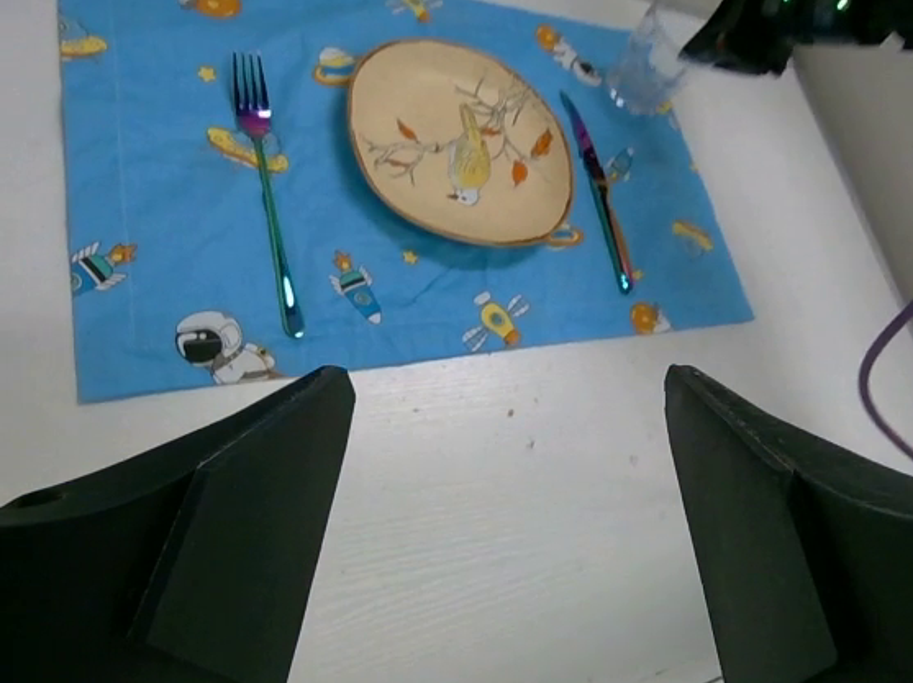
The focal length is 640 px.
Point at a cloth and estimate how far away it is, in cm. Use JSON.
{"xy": [169, 244], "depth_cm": 38.7}
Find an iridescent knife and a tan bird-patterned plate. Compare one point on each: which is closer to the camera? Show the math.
Iridescent knife: at (599, 184), depth ≈ 59.8 cm
Tan bird-patterned plate: at (461, 146), depth ≈ 52.7 cm
Comparison: 52.7 < 59.8
Answer: tan bird-patterned plate
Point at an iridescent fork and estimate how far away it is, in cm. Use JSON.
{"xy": [249, 81], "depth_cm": 45.5}
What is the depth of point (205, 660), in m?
0.084
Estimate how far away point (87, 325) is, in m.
0.349
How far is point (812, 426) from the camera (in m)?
0.615
